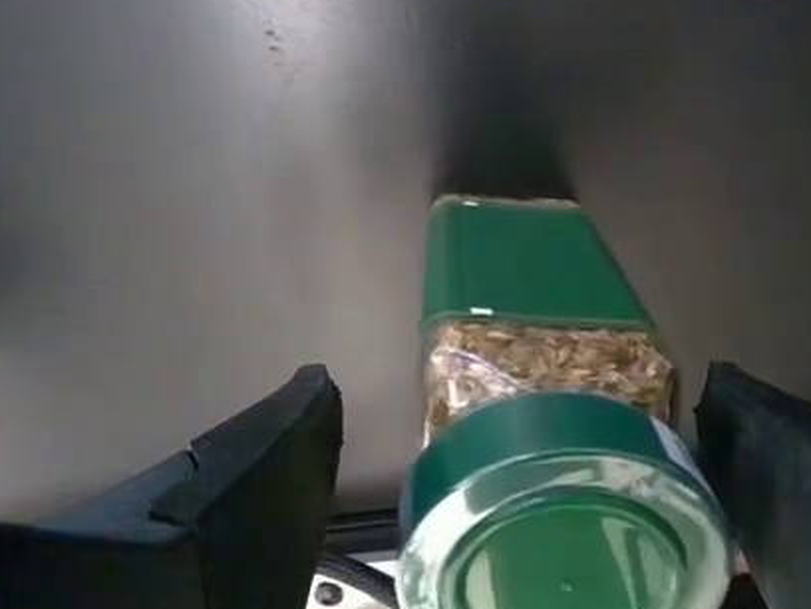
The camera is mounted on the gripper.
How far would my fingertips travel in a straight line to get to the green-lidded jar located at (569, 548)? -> Roughly 0.033 metres.
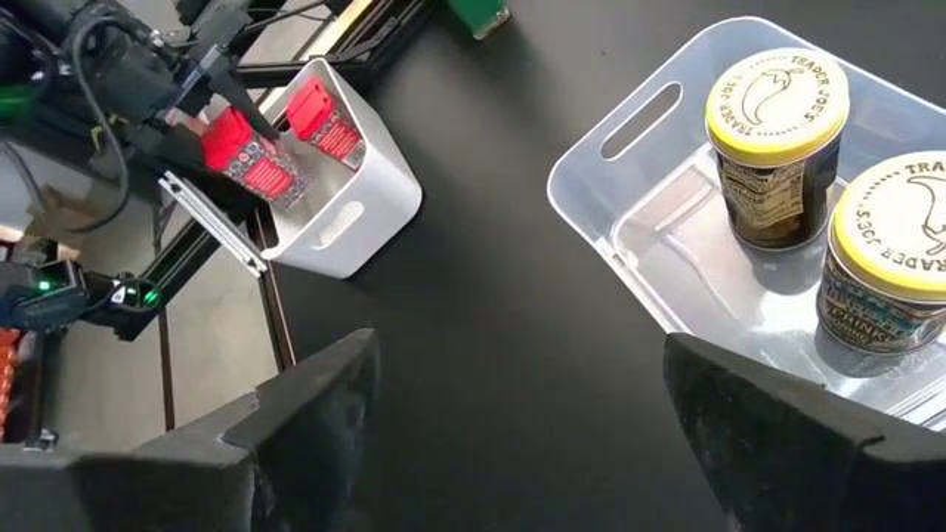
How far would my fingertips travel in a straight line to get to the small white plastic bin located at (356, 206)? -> Roughly 0.315 metres.
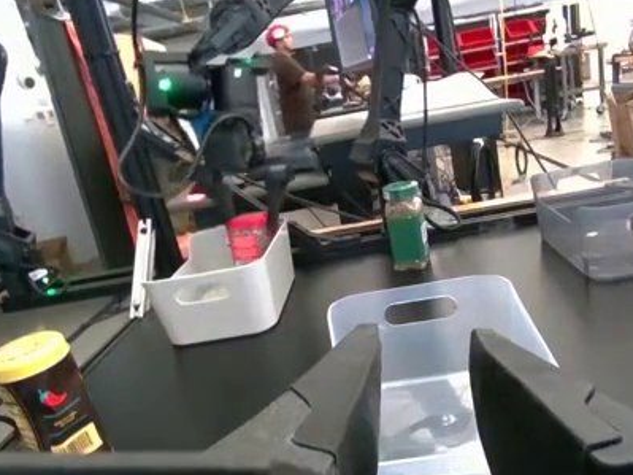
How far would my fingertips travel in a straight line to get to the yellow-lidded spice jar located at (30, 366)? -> Roughly 0.341 metres.
